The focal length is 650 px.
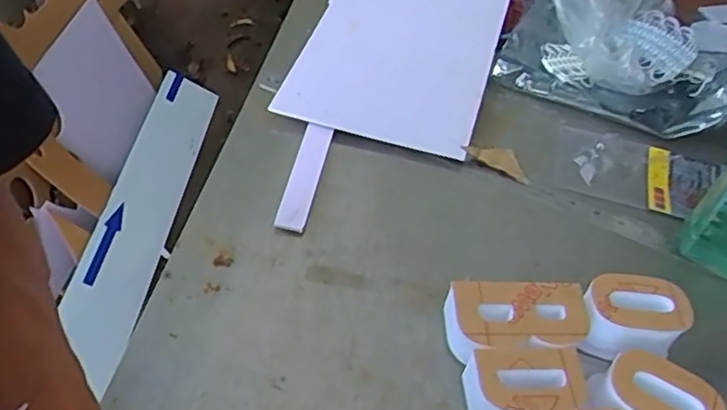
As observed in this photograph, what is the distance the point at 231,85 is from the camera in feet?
6.123

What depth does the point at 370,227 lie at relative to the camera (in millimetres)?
626

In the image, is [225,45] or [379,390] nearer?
[379,390]

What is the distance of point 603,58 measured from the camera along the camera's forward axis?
0.771 meters

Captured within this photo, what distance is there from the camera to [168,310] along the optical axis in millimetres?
547

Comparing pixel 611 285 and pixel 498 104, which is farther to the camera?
pixel 498 104

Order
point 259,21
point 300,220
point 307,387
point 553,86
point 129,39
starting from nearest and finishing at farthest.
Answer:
point 307,387 → point 300,220 → point 553,86 → point 129,39 → point 259,21

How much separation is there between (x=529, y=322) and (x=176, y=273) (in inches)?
11.92

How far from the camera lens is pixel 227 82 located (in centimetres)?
187.5

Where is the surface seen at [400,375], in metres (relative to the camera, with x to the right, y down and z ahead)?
(0.031, 0.139, 0.529)

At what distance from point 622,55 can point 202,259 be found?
1.744 ft

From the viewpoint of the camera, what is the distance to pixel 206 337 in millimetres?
533

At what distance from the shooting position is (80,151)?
5.017 feet

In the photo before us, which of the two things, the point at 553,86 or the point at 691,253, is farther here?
the point at 553,86

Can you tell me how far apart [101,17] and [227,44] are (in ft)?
1.642

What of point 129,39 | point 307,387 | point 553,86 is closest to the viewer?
point 307,387

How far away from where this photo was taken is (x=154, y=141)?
1664 mm

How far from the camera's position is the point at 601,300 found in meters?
0.544

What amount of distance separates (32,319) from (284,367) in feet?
0.845

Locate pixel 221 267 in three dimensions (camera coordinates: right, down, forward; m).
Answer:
(-0.126, 0.055, 0.576)

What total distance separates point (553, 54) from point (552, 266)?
0.313m

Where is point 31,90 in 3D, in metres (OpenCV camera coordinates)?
(-0.151, -0.052, 0.294)
